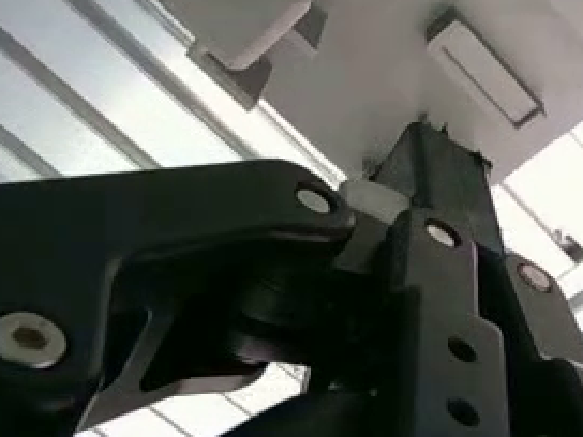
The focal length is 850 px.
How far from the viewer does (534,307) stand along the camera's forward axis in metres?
0.120

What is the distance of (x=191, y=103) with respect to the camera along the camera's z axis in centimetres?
38.5

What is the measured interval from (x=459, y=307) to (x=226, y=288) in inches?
1.17

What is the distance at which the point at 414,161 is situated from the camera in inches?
6.00

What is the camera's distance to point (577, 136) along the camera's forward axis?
0.369 meters

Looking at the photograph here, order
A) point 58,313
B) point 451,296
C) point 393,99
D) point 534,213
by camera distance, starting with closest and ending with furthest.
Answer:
1. point 58,313
2. point 451,296
3. point 393,99
4. point 534,213

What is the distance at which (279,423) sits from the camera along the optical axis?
8.5 cm

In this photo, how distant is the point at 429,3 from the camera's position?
0.337 meters

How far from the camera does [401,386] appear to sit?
8.6 centimetres

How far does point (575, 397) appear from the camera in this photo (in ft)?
0.313

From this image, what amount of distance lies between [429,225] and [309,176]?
1.9 cm

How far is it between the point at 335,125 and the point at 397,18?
56 mm

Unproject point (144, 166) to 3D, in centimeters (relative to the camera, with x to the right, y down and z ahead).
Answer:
(-6.8, -2.5, 40.6)

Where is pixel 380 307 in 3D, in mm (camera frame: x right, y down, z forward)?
(11, 11, 108)

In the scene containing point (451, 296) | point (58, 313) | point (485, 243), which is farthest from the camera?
point (485, 243)

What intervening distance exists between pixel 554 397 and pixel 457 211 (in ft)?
0.151

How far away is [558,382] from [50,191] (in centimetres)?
6.3

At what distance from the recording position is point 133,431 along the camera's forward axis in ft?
1.645

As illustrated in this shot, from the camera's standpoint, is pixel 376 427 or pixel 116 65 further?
pixel 116 65

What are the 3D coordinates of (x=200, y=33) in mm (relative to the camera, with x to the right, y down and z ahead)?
(-22, -46, 212)

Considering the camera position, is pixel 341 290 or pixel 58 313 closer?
pixel 58 313

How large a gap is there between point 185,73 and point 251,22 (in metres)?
0.173

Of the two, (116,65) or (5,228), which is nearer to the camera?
(5,228)
